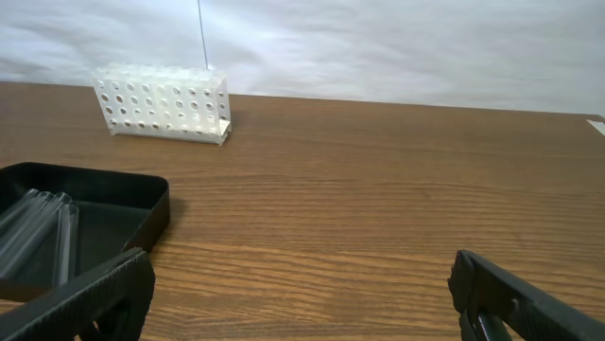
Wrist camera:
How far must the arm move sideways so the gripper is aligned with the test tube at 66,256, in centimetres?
22.6 cm to the left
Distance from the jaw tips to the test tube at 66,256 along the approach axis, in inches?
4.4 in
